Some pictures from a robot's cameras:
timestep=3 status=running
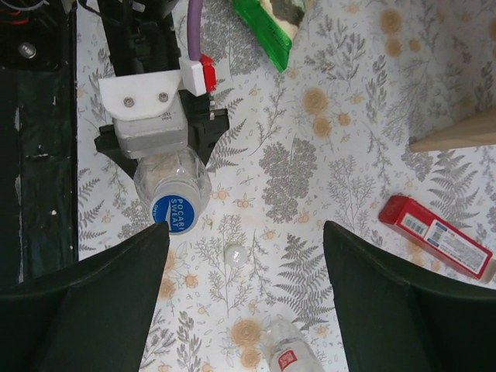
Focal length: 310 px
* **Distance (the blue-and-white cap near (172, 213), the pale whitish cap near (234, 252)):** 27.7 centimeters
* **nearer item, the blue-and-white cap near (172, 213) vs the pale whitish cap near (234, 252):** the blue-and-white cap
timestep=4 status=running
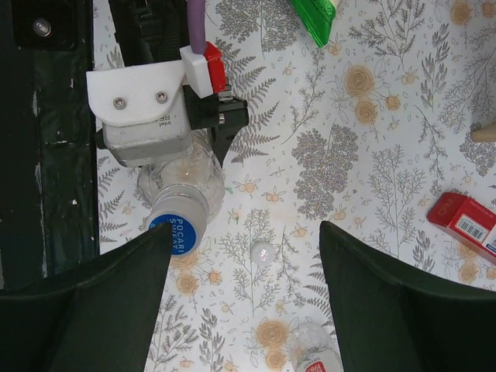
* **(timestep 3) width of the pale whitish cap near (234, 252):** 3.4 centimeters
